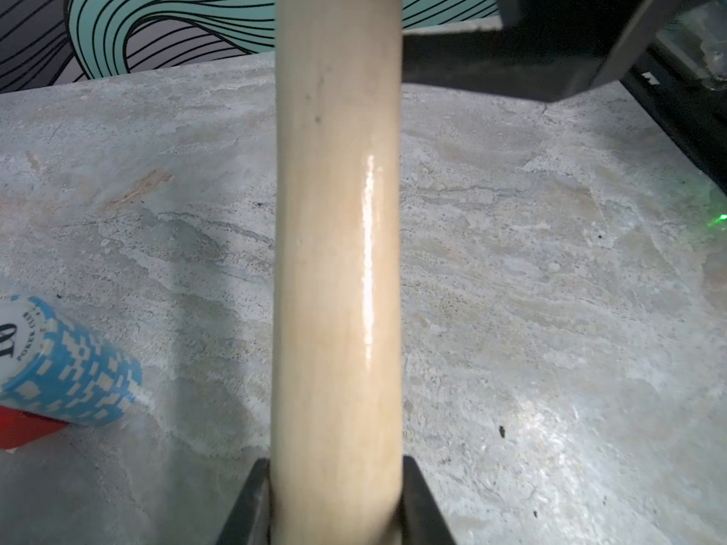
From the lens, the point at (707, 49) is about 12.2 in away.
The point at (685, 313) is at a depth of 8.4 in.
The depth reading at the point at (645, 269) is 8.9 in.
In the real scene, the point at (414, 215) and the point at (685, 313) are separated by 6.6 in, point to point.
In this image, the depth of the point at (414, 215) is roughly 9.6 in.
